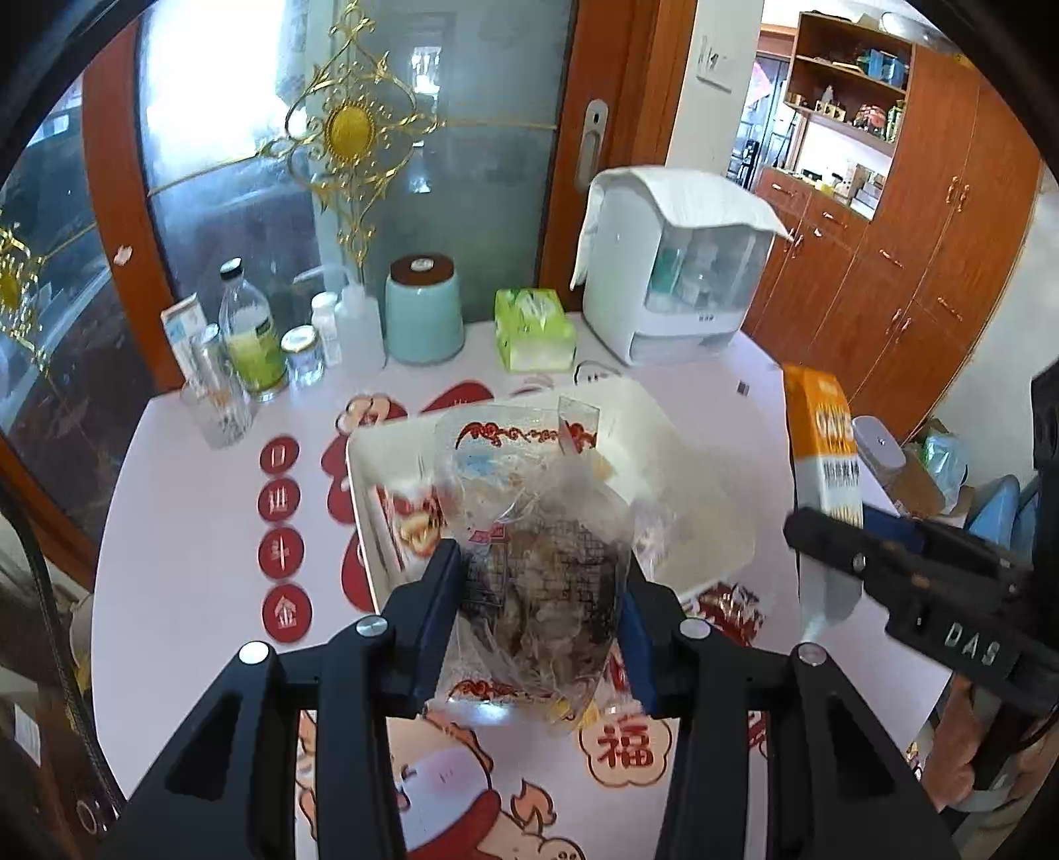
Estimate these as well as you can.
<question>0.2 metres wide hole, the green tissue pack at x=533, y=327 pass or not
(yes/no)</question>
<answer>Yes</answer>
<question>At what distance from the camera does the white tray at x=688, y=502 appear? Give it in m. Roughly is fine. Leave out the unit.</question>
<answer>0.39</answer>
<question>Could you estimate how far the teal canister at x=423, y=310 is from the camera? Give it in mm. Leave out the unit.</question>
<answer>489</answer>
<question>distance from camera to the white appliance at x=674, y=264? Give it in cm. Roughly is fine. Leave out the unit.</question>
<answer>48</answer>
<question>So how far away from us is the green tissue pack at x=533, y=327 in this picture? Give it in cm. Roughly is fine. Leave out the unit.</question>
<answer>53</answer>
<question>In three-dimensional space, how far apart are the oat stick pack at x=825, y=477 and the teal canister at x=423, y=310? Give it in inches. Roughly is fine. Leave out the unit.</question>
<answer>19</answer>
